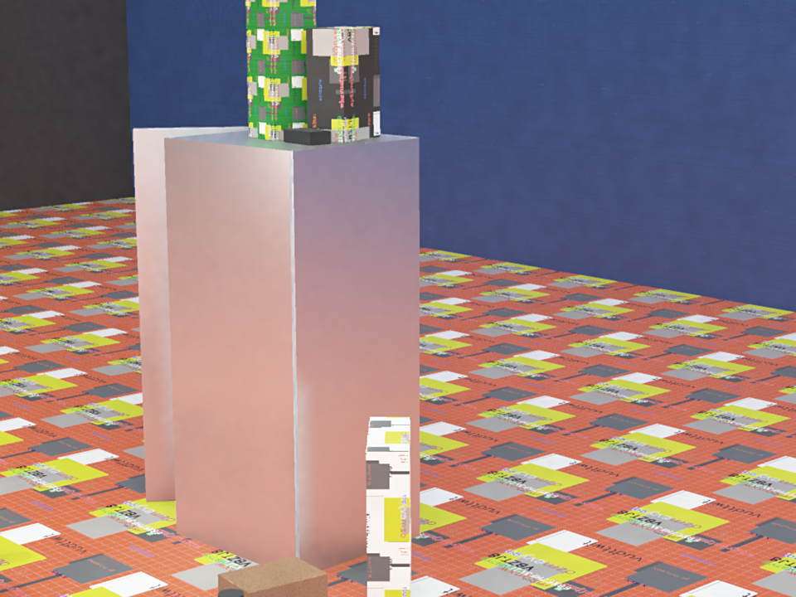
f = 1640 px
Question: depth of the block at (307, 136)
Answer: 7.3 ft

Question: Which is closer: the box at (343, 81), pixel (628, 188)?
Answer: the box at (343, 81)

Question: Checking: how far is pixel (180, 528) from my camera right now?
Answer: 8.0 ft

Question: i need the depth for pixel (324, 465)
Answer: 7.4 ft

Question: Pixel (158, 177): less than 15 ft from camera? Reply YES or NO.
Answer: YES

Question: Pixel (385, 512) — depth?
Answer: 6.8 ft

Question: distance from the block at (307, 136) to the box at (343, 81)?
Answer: 0.3 ft

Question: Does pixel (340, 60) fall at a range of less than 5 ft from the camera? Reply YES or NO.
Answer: NO

